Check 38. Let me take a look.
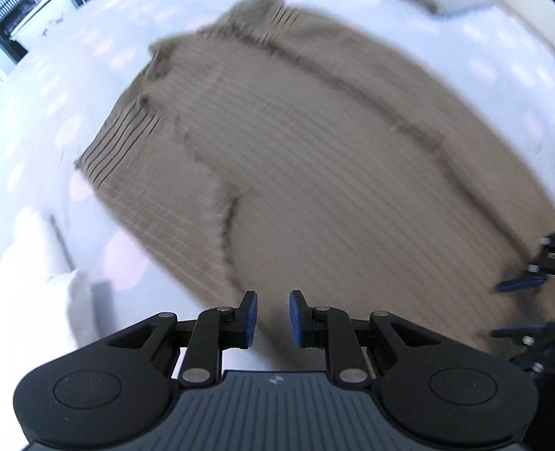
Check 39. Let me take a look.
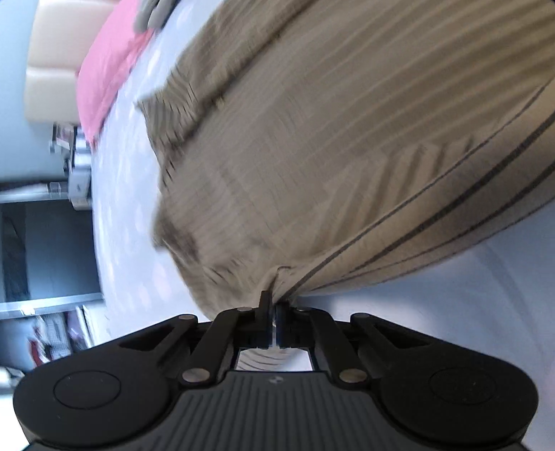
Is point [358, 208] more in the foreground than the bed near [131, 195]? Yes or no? Yes
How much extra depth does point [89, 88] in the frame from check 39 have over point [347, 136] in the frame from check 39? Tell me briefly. That's about 59.4 centimetres.
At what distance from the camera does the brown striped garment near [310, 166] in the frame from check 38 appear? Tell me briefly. It's 25.7 centimetres away.
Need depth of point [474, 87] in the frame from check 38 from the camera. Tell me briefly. I'd say 30.0 centimetres.
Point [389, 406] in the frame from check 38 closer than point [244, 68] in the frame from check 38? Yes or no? Yes
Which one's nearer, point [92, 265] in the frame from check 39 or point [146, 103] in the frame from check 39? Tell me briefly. That's point [146, 103] in the frame from check 39.
